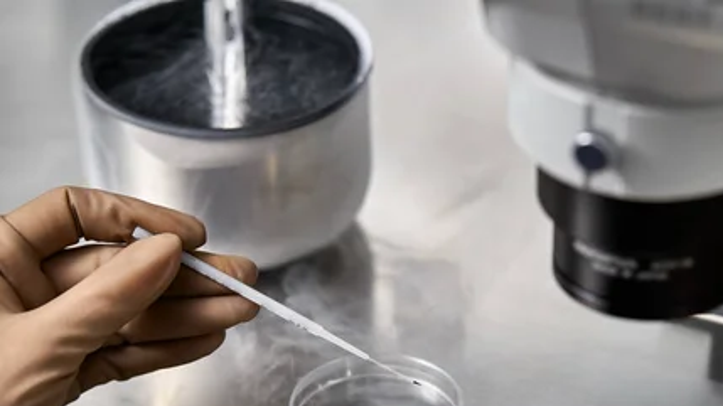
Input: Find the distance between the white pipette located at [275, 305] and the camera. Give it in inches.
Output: ~34 inches
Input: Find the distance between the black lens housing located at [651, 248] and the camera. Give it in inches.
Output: ~28 inches
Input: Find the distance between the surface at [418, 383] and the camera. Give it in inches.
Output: ~36 inches
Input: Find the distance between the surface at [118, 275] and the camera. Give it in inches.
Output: ~32 inches
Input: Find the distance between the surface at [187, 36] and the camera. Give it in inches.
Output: ~39 inches
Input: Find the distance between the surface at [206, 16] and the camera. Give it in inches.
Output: ~38 inches
